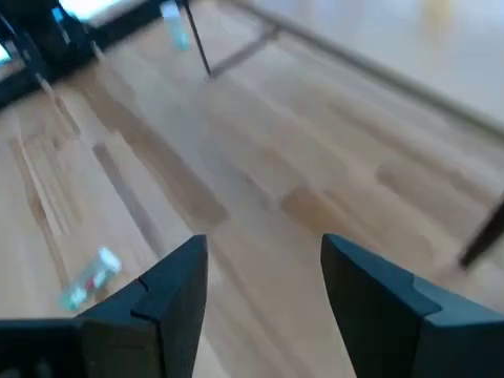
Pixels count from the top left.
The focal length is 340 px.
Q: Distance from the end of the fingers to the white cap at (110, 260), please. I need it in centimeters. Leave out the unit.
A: 27.2
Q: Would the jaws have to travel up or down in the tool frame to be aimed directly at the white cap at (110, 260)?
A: down
